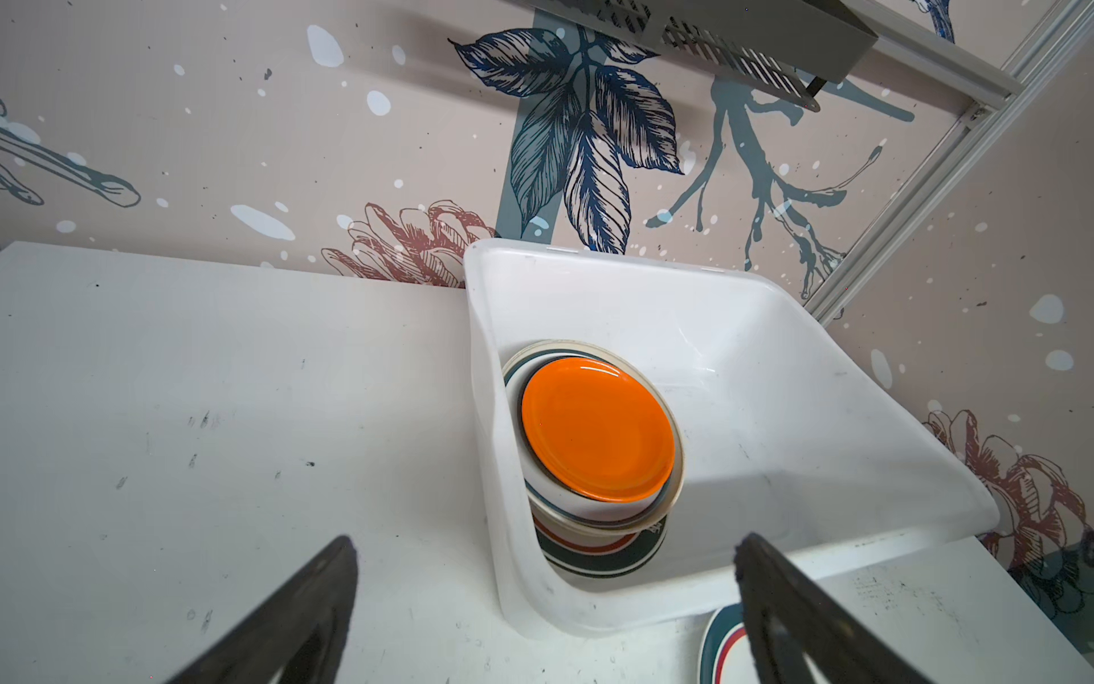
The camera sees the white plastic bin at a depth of 446 millimetres.
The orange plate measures 150 millimetres across.
